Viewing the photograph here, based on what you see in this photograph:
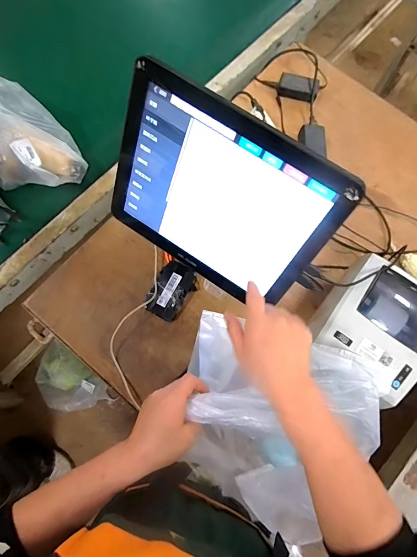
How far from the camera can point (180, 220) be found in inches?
23.26

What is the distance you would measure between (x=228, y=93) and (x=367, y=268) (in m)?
0.591

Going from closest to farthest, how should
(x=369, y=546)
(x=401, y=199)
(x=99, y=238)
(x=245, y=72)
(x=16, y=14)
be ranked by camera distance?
(x=369, y=546), (x=99, y=238), (x=401, y=199), (x=245, y=72), (x=16, y=14)

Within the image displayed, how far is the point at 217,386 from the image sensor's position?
1.647ft

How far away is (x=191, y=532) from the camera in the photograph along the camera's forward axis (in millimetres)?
402

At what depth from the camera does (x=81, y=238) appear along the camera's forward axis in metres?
0.833

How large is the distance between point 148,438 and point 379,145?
847mm

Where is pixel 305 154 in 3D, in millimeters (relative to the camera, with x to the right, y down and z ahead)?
(124, -158, 455)

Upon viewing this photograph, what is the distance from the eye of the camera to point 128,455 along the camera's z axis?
0.407 metres

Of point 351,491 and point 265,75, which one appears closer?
point 351,491

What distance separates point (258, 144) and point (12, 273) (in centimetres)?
58.0

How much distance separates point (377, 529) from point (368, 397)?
0.621 ft

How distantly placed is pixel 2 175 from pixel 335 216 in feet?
2.241

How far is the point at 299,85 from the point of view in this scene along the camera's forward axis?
0.880 meters

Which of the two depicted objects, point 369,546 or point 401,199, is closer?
point 369,546

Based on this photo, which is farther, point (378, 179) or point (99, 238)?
point (378, 179)

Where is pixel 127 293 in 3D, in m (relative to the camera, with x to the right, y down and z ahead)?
(-0.174, 0.035, 0.714)

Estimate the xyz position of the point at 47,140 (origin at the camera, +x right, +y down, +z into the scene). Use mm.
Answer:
(-351, -297, 744)

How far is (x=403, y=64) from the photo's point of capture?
158.9 cm

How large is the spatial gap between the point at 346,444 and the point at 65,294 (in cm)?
59.4

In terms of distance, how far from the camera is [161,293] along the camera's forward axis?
2.335 feet

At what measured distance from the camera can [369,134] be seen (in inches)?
34.50

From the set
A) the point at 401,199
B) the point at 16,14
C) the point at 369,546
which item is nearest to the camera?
the point at 369,546
